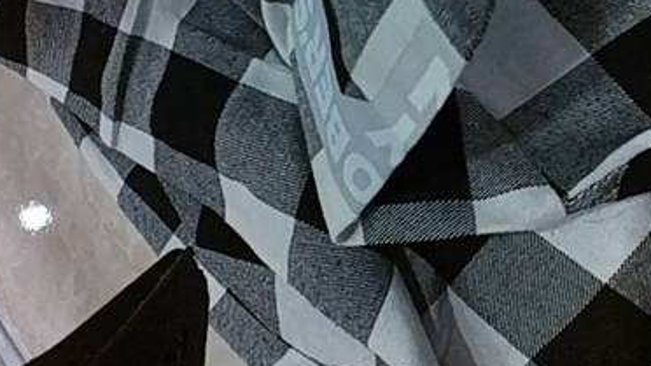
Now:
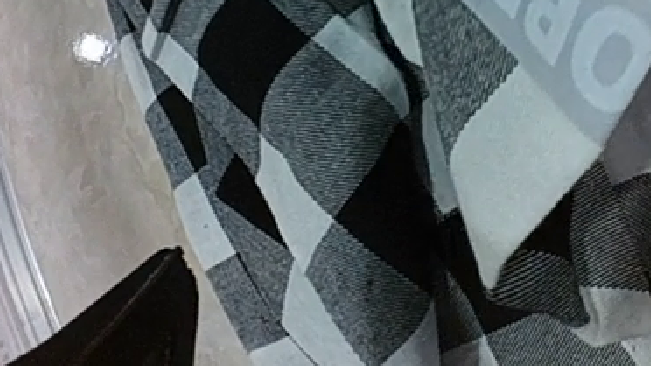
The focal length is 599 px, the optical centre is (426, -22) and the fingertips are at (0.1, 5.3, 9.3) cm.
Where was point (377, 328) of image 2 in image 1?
[357, 300]
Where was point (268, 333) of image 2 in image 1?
[273, 351]
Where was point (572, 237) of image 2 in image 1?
[472, 165]
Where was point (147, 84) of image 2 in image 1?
[113, 174]
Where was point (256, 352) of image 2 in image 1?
out of view
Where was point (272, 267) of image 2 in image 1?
[259, 288]
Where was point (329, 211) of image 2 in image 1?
[289, 212]
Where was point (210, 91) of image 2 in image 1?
[169, 156]
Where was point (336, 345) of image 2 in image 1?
[332, 337]
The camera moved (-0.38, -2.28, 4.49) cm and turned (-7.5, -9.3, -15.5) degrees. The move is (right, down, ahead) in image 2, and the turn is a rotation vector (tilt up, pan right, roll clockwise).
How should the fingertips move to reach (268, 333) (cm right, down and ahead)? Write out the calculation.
In image 1: (273, 351)
Lens distortion: large, but it mostly cancels out here
Corrected for the turn = (273, 351) rotated by (7.5, 9.3, 15.5) degrees = (304, 204)
Shift in y = 204 - 333 = -129 px
Pixels from centre = 204 - (-22) = 226 px
Depth = (focal length * move down - pixels from centre * move ahead) / shift = (599 * (-2.28) - 226 * 4.49) / (-129) = (-1365.72 - 1014.74) / (-129) = -2380.46 / (-129) = 18.5 cm
Right of the camera: about -5.7 cm
Down from the camera: about 12.8 cm
From the fingertips = (right, down, depth) - fingertips = (-5.7, 12.8, 18.5) - (0.1, 5.3, 9.3) = (-5.8, 7.5, 9.2) cm
Between the fingers? no
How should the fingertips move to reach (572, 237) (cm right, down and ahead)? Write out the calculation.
In image 1: (472, 165)
Lens distortion: too large to triangulate
Depth: about 13.0 cm
Right of the camera: about 3.5 cm
Down from the camera: about 6.1 cm
From the fingertips = (right, down, depth) - fingertips = (3.5, 6.1, 13.0) - (0.1, 5.3, 9.3) = (3.4, 0.8, 3.7) cm
Between the fingers? no
